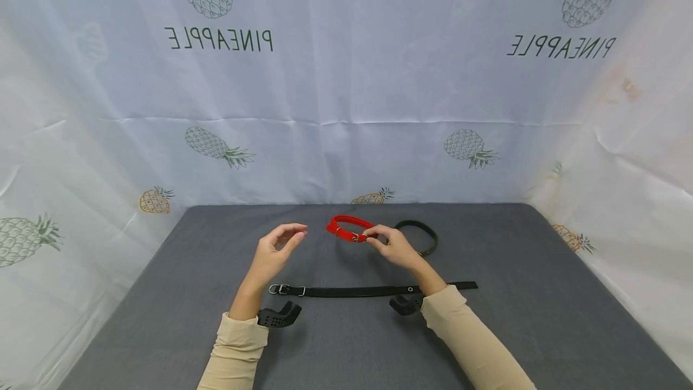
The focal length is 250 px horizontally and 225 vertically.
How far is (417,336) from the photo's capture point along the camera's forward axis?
45.3cm

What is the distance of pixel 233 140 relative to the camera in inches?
23.09

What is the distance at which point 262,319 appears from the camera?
0.375 metres

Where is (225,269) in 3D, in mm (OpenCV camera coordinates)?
(-276, 188, 566)

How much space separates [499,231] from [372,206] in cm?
34.2

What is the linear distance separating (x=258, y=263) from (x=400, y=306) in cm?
24.9

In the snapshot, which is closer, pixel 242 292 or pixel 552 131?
pixel 242 292

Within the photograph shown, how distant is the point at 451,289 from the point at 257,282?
0.306 metres

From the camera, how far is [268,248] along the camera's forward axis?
1.314 ft

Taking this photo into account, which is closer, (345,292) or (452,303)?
(452,303)

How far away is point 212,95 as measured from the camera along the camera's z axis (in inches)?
20.09

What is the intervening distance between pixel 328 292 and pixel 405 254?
7.57 inches

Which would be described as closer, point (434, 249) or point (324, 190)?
point (434, 249)

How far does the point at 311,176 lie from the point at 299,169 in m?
0.037

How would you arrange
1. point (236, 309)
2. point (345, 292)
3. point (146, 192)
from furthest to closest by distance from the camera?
point (146, 192), point (345, 292), point (236, 309)

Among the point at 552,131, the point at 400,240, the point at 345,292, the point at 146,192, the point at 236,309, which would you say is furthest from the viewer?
the point at 146,192

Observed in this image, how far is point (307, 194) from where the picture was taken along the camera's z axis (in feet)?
2.275

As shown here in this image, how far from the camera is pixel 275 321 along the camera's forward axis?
0.376 m

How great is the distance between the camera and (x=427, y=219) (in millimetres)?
684

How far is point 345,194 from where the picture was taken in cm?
70.2

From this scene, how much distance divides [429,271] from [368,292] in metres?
0.160

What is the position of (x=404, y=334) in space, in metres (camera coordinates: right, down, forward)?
(0.104, 0.283, 0.452)

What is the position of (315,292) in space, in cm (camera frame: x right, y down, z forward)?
(-6.5, 22.2, 51.0)
